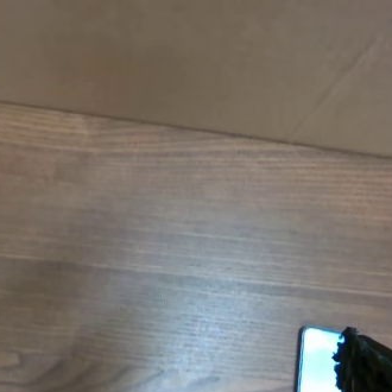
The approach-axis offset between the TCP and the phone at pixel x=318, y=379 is 18.9 cm.
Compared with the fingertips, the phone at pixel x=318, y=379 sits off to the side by 15.2 cm right.
